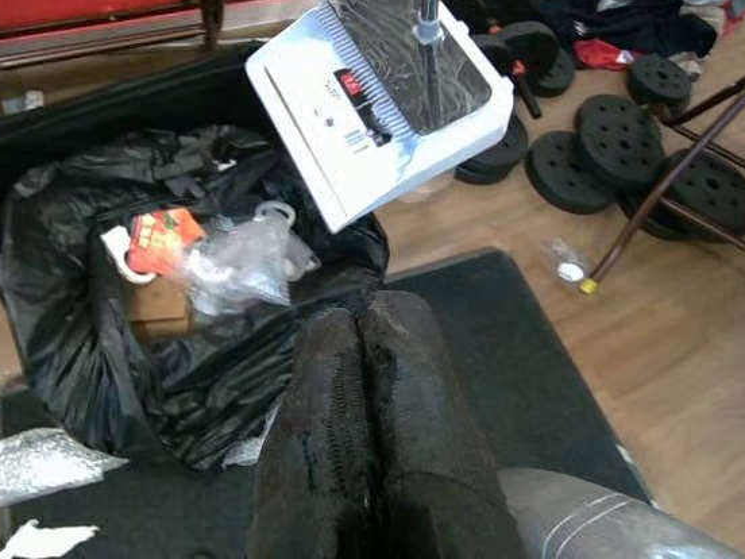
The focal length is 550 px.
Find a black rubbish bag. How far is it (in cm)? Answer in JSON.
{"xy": [49, 177], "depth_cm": 72.7}
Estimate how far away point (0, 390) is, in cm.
81.1
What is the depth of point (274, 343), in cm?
77.9
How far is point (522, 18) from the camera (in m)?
1.313
